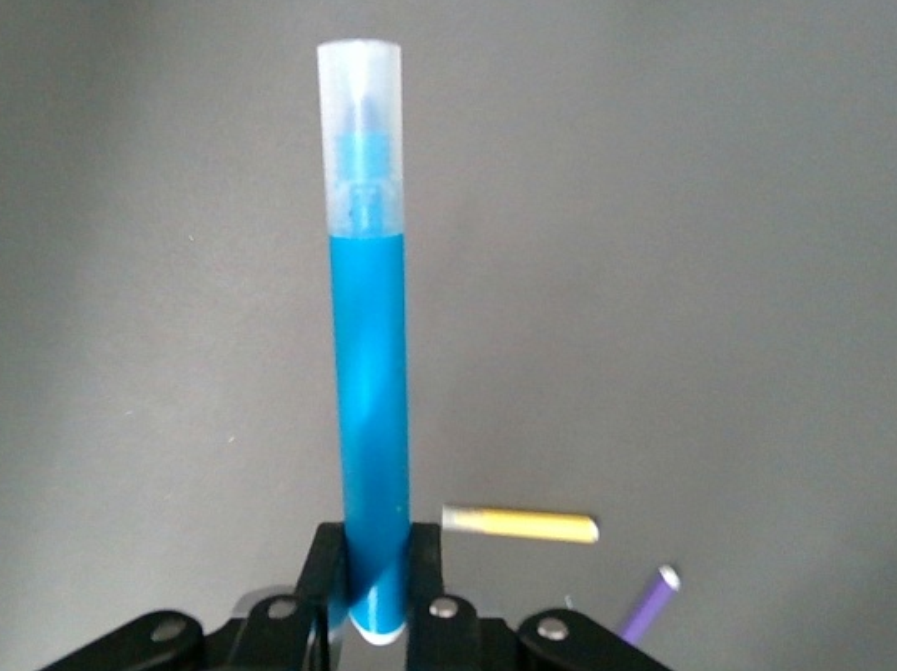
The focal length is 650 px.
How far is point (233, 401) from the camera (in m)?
0.50
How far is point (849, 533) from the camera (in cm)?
55.9
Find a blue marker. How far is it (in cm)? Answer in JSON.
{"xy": [359, 69], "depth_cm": 11.7}
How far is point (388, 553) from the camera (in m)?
0.15
